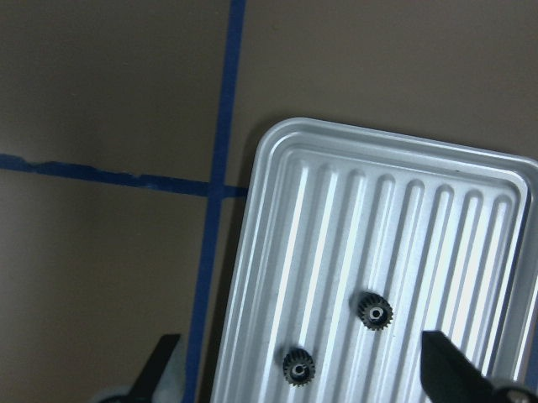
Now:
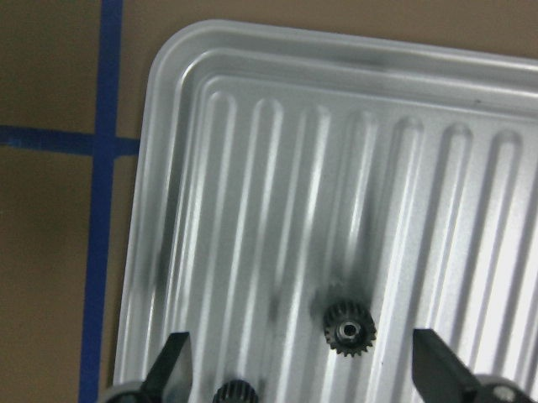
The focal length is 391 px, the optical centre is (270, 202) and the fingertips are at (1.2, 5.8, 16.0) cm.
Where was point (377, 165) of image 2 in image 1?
[394, 209]
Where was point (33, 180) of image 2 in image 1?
[164, 212]
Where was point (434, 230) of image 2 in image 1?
[429, 250]
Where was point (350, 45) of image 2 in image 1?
[384, 137]
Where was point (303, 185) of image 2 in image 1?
[348, 220]
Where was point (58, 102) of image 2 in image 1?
[185, 160]
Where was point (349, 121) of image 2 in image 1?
[378, 180]
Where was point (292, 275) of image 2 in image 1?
[338, 278]
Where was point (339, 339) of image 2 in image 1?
[370, 319]
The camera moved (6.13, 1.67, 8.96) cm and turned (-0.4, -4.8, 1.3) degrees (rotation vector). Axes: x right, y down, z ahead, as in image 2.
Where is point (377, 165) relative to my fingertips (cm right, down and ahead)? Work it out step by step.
In image 1: (394, 209)
Lens distortion: small
With the camera's turn undone = (394, 209) rotated by (0.4, 4.8, -1.3) degrees = (431, 203)
Shift in x = 431 − 377 = 54 px
Pixels from centre = 431 − 270 = 161 px
Depth = (focal length × move right − pixels from centre × move ahead) / shift = (391 × 6.13 − 161 × 8.96) / 54 = (2396.83 − 1442.56) / 54 = 954.27 / 54 = 17.7 cm
Right of the camera = (x − centre x) × depth / focal length = (377 − 270) × 17.7 / 391 = 4.8 cm
Down from the camera = (y − centre y) × depth / focal length = (165 − 202) × 17.7 / 391 = -1.7 cm
From the fingertips = (right, down, depth) − fingertips = (4.8, -1.7, 17.7) − (1.2, 5.8, 16.0) = (3.6, -7.5, 1.7) cm
Between the fingers? no
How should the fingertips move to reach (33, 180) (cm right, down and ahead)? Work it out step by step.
In image 1: (164, 212)
Lens distortion: small
With the camera's turn undone = (164, 212) rotated by (0.4, 4.8, -1.3) degrees = (199, 211)
Shift in x = 199 − 33 = 166 px
Pixels from centre = 199 − 270 = -71 px
Depth = (focal length × move right − pixels from centre × move ahead) / shift = (391 × 6.13 − (-71) × 8.96) / 166 = (2396.83 − (-636.16)) / 166 = 3032.99 / 166 = 18.3 cm
Right of the camera = (x − centre x) × depth / focal length = (33 − 270) × 18.3 / 391 = -11.1 cm
Down from the camera = (y − centre y) × depth / focal length = (180 − 202) × 18.3 / 391 = -1.0 cm
From the fingertips = (right, down, depth) − fingertips = (-11.1, -1.0, 18.3) − (1.2, 5.8, 16.0) = (-12.3, -6.8, 2.3) cm
Between the fingers? no
